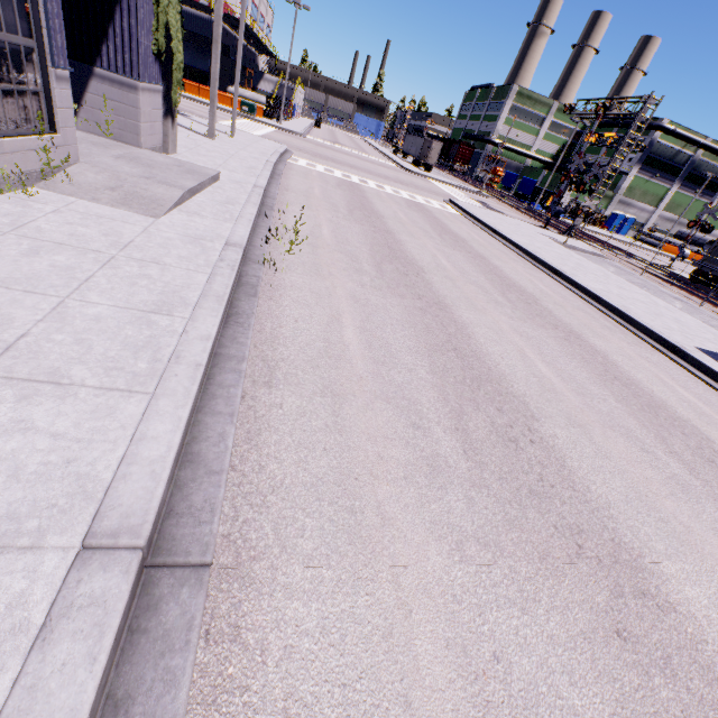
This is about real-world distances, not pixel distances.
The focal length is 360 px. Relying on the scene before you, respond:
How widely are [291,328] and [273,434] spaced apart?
2.13 m

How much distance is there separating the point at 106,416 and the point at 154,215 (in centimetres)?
516

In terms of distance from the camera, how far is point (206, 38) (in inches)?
1566

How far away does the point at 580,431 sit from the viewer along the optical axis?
5246 millimetres

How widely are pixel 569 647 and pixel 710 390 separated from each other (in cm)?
885

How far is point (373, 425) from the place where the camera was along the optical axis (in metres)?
4.06

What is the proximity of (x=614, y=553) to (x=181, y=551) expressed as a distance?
12.9 ft

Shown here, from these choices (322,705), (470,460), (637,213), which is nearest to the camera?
(322,705)

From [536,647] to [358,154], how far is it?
44.2 metres

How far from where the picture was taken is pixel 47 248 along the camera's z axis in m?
4.66

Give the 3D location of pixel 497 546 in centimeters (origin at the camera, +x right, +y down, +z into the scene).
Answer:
(124, 169, 322)

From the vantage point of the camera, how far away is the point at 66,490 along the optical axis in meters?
2.32

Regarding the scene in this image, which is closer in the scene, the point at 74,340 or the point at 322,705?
the point at 322,705

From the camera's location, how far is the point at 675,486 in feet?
15.7

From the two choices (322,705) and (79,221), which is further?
(79,221)

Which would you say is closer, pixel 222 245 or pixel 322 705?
pixel 322 705

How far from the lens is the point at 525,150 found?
2520 inches

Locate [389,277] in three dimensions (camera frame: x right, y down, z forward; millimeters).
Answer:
(724, -1910, 8430)

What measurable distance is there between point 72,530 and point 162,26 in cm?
1225

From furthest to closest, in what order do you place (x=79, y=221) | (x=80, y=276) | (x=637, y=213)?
(x=637, y=213) → (x=79, y=221) → (x=80, y=276)

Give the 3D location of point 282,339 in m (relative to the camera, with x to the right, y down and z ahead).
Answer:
(-1.07, -0.27, 4.98)

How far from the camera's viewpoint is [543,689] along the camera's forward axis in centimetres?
241

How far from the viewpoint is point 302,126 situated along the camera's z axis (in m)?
48.9
